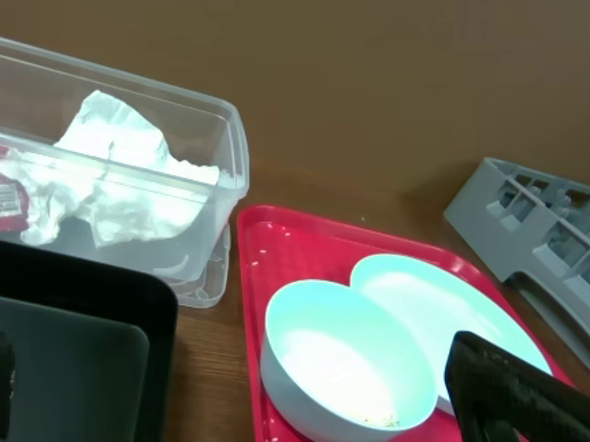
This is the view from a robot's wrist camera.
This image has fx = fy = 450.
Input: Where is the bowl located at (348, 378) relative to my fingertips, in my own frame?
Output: Right 84 mm; down 191 mm; forward 163 mm
